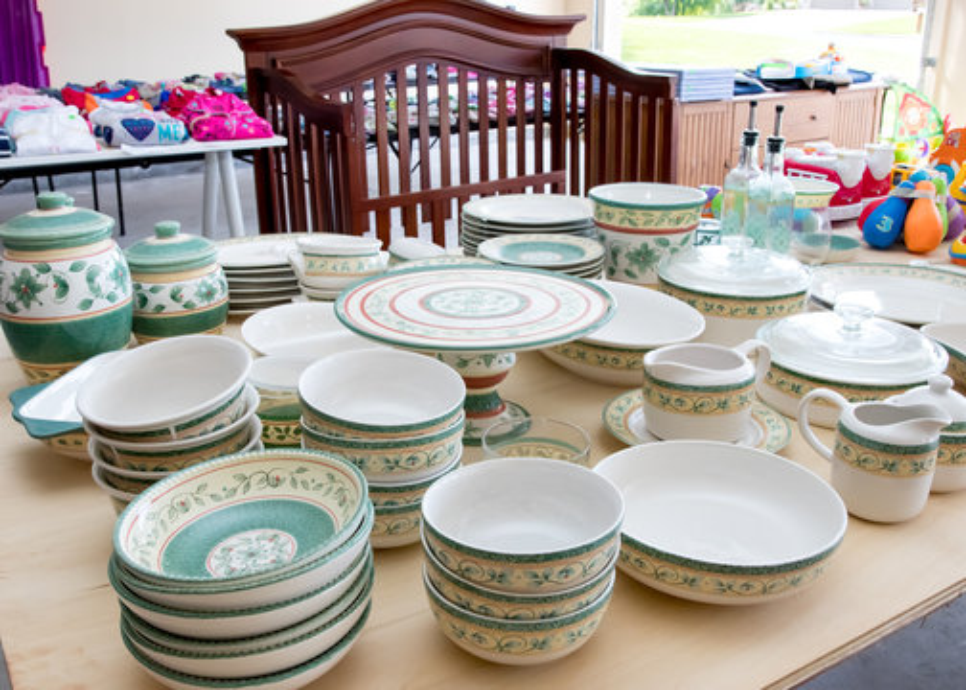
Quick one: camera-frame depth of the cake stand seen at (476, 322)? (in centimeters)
142 centimeters

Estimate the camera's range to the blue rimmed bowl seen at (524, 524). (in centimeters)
119 centimeters

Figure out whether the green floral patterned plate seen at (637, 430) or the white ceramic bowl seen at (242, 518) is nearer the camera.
The white ceramic bowl

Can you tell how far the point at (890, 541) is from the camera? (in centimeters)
127 centimeters

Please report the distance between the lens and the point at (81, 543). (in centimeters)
128 centimeters

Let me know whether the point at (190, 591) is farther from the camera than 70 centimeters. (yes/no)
Yes

